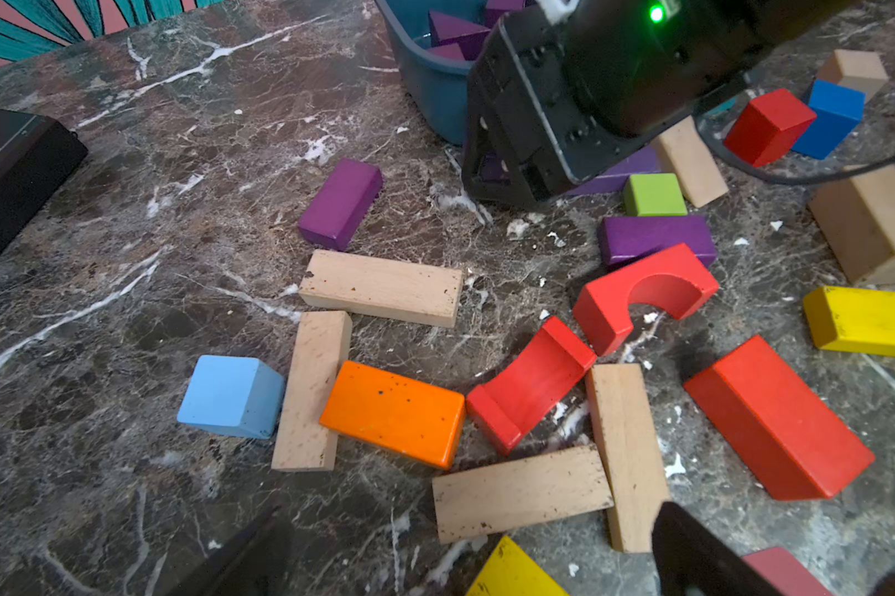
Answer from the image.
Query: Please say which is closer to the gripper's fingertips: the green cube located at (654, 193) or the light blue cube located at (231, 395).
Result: light blue cube
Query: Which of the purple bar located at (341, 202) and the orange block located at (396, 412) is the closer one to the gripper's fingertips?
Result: orange block
